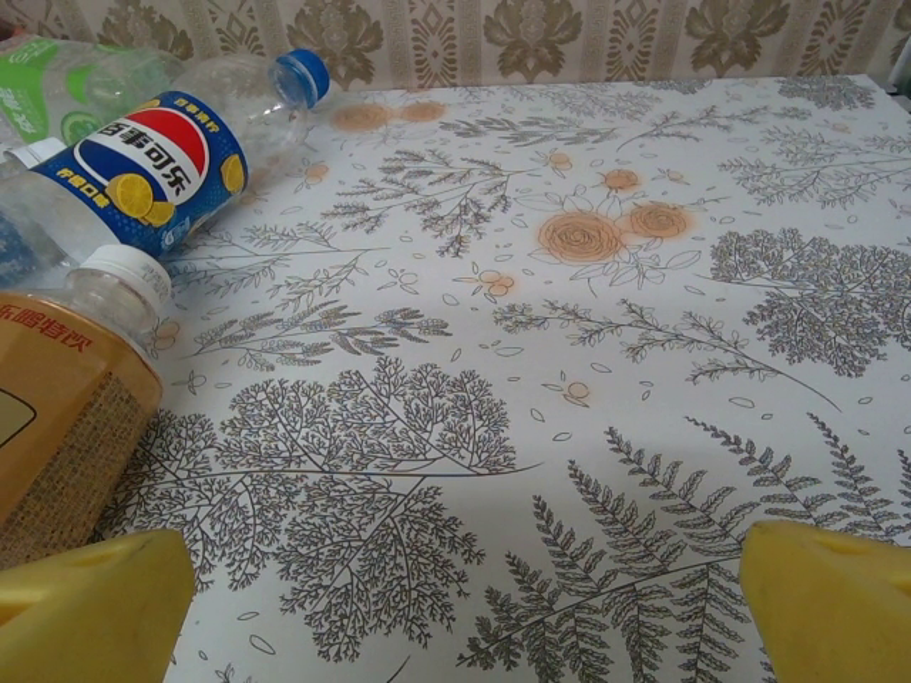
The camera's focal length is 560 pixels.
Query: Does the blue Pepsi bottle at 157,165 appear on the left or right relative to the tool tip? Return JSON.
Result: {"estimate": "left"}
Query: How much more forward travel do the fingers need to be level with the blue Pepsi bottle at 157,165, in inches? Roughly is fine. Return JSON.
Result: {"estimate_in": 7}
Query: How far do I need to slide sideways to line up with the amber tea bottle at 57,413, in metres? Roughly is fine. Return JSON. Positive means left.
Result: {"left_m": 0.11}
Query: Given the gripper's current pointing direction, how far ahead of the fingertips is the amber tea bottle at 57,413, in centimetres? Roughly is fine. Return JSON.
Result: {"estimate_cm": 6}
